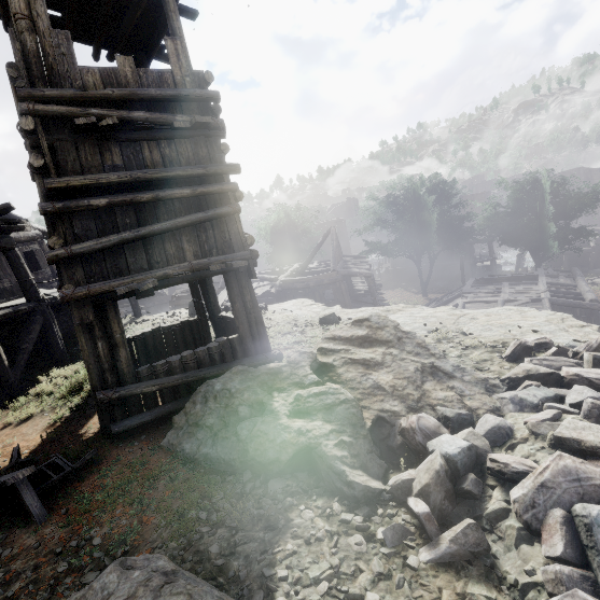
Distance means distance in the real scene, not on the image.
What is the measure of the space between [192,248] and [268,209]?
3871 centimetres

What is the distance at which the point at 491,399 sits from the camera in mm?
5202

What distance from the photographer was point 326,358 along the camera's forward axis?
6.22 meters

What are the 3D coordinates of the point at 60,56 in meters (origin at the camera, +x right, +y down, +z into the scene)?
(-4.14, -4.21, 5.78)

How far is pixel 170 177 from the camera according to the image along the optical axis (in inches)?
264

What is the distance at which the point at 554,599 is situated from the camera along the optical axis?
8.59ft

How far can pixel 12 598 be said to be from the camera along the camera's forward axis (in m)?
3.64

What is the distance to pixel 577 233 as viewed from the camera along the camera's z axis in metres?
30.7

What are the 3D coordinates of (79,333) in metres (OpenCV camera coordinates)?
(-4.09, 0.62, 6.20)

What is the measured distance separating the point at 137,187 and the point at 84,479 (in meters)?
5.21

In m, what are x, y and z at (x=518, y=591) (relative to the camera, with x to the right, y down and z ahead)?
(1.82, 2.45, 2.98)

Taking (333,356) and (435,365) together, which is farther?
(333,356)

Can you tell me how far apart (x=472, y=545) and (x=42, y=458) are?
7.08m

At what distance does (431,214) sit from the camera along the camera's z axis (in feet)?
105

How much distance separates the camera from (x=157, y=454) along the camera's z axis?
19.1 ft

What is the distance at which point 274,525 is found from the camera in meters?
4.06

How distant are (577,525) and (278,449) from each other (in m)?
3.22

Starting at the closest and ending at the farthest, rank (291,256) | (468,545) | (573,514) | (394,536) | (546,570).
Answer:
(546,570), (573,514), (468,545), (394,536), (291,256)

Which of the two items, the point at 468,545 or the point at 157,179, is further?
the point at 157,179

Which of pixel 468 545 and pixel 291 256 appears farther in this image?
pixel 291 256

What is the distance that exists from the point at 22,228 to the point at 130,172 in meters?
7.97

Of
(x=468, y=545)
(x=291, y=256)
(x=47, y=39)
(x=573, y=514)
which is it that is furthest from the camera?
(x=291, y=256)

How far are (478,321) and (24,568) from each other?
1014 cm
